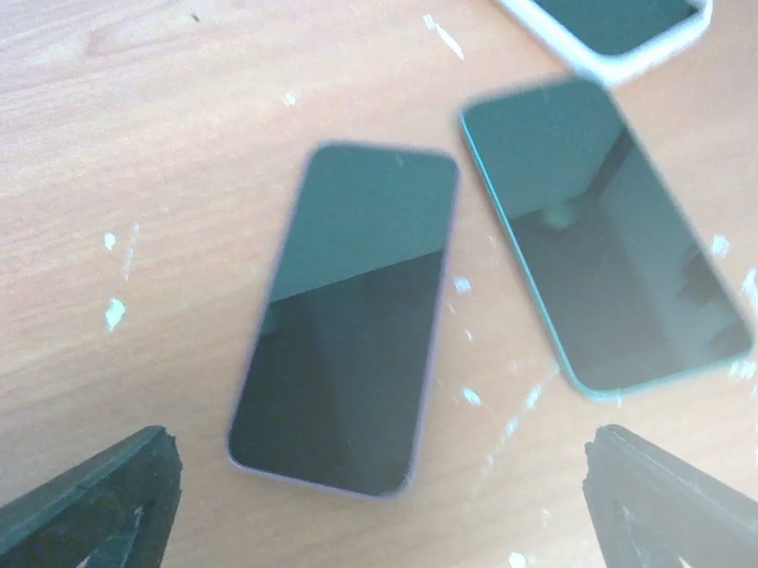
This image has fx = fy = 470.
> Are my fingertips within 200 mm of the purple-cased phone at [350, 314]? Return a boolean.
True
